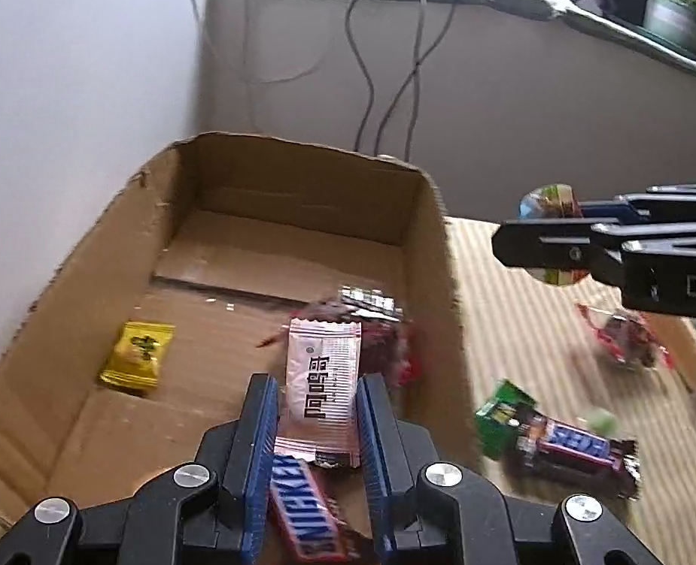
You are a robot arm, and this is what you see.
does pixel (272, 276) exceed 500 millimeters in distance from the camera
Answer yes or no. No
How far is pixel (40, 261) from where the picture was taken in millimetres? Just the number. 237
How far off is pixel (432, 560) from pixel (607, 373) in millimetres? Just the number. 258
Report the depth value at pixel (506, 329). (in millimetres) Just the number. 286
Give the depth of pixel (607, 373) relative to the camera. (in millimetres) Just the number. 272
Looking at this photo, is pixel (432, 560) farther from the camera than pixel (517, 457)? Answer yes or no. No
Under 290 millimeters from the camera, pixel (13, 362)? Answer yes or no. Yes
